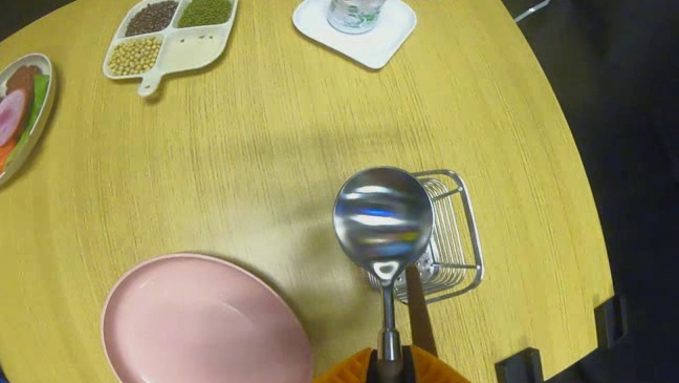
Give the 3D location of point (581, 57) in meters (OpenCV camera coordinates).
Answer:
(0.530, -0.374, 0.589)

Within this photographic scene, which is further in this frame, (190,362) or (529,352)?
(529,352)

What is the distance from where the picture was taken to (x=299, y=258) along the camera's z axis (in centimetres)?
31.3

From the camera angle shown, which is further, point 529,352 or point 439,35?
point 439,35

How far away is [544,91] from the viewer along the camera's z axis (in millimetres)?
425

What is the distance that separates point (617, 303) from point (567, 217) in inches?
6.73

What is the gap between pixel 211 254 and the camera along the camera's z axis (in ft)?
0.987

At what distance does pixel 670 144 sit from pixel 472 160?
0.550 metres

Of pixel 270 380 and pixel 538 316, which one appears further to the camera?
pixel 538 316

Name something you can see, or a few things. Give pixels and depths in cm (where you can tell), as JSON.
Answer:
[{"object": "metal spoon", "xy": [382, 221], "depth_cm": 13.5}, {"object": "brown wooden handle", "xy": [419, 322]}, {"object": "white coaster", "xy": [375, 49], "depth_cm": 38.4}, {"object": "pink plate", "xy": [205, 341], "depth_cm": 27.2}, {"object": "wire cutlery holder", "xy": [457, 238]}]

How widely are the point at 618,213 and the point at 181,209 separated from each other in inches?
35.66

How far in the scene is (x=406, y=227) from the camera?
0.134 m

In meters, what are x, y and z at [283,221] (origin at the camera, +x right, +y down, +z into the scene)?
(-0.053, 0.032, 0.320)

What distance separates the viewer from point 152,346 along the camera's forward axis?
26.0 centimetres

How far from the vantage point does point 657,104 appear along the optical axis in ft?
1.515

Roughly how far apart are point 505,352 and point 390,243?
303 millimetres

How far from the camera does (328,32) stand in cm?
38.5

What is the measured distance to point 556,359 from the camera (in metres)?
0.317
